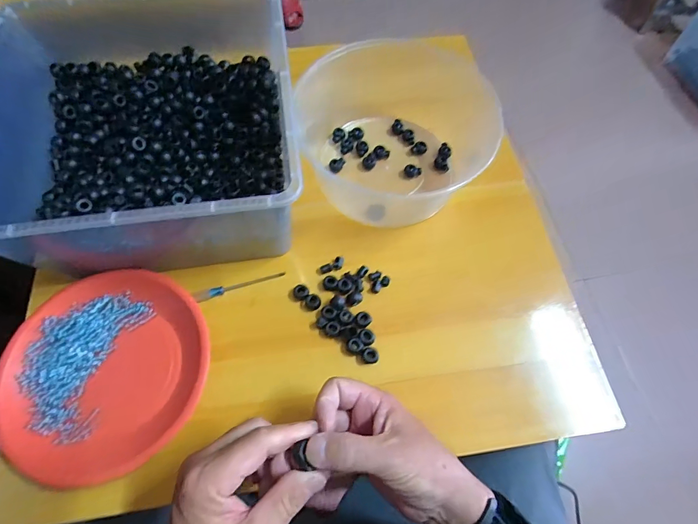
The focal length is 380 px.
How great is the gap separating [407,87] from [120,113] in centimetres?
35.5

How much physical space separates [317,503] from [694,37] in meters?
1.63

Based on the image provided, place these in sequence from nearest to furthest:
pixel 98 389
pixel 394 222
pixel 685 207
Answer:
pixel 98 389 < pixel 394 222 < pixel 685 207

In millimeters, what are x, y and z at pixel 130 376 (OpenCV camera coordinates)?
(-223, 117, 386)

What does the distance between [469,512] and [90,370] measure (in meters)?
0.37

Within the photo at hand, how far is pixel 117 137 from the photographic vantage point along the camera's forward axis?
0.45m

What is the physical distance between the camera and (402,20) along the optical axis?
1.45m

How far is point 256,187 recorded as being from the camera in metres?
0.44

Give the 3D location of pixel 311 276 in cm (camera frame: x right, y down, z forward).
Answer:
(-4.3, 1.7, 43.5)

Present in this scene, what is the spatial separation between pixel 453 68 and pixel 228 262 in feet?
1.16

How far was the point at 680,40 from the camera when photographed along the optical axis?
3.910 feet

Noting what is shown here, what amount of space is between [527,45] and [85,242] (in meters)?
1.69

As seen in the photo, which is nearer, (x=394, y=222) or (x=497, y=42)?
(x=394, y=222)

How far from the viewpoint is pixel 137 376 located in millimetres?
387

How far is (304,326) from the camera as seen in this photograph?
1.354 ft

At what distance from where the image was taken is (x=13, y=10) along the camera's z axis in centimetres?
40.3

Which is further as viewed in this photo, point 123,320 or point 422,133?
point 422,133

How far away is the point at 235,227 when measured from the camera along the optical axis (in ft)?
1.40

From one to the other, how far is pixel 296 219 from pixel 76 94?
0.30 metres

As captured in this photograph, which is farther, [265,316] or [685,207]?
[685,207]

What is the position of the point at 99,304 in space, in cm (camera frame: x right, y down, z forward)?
(-26.5, 4.5, 40.0)

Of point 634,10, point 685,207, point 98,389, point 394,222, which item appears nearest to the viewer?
point 98,389

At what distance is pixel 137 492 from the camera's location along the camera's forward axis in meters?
0.35
